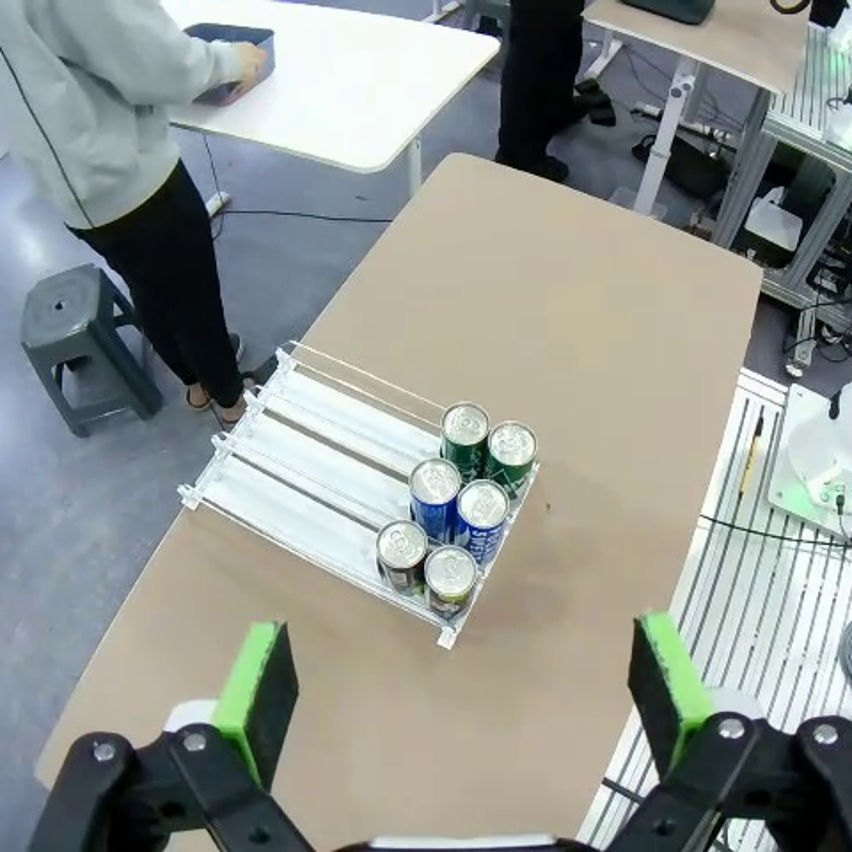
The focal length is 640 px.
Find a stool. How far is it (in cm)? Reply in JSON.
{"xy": [73, 327], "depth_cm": 146.5}
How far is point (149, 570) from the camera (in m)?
0.717
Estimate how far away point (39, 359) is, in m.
1.479
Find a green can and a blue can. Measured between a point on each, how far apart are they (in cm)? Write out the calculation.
Green can: pixel (464, 421), depth ≈ 67.2 cm
Blue can: pixel (435, 480), depth ≈ 63.7 cm
Offset across the image ≈ 6.5 cm
Depth offset = 67.2 - 63.7 = 3.5 cm
Straight-line distance = sqrt(offset across the image^2 + depth offset^2) = sqrt(6.5^2 + 3.5^2) = 7.4 cm
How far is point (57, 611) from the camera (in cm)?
151.6
